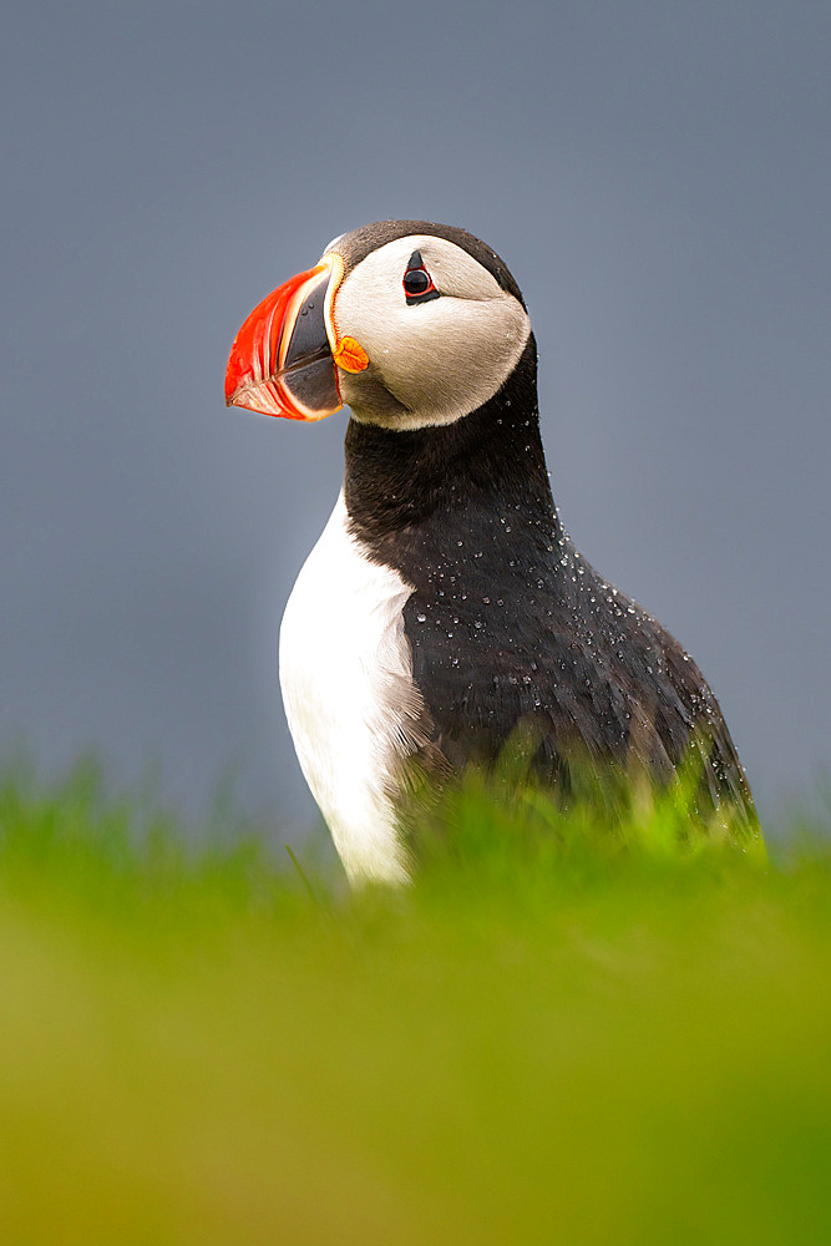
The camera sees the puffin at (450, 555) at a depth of 58 cm.
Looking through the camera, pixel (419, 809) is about 55 cm away.
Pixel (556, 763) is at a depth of 55 cm.
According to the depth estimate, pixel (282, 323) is 57 cm from the camera.
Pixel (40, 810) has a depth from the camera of 50 cm.
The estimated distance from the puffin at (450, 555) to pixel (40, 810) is 14 cm.
